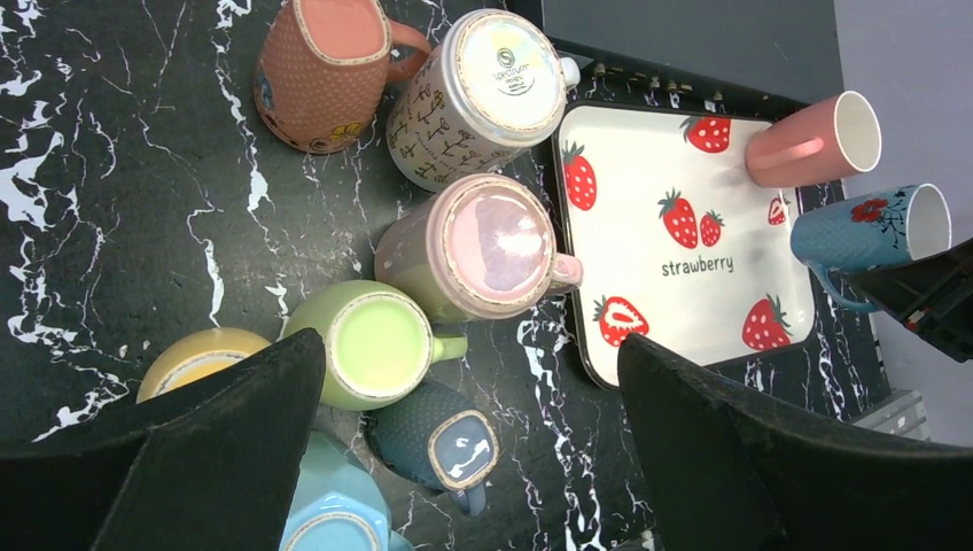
Would the brown mug at (x=326, y=68) need a longer hook than the blue mug at (x=886, y=229) to pull it in to the camera?
A) no
B) yes
A
Measuring the brown mug at (x=326, y=68)'s sideways offset from the gripper along the camera's left-to-right axis, is it negative or positive?
A) positive
B) negative
B
If the wrist rolled 180 degrees so the camera is upside down, would the brown mug at (x=326, y=68) show up to the left or right of the blue mug at (x=886, y=229)?
A) right
B) left
A
To make 'the brown mug at (x=326, y=68) is ___ the camera than the blue mug at (x=886, y=229)' true, which would you put in the blank, closer to or farther from?
A) farther from
B) closer to
B
Reading the image line by line, starting at the top like a page of text, which of the blue mug at (x=886, y=229) or the brown mug at (x=326, y=68) comes later?
A) the blue mug
B) the brown mug
A
Suppose two copies of the blue mug at (x=886, y=229) slid sideways at the same speed in opposite directions. Which way, right or left, is the one that exits the photo first going?
A) right
B) left
A
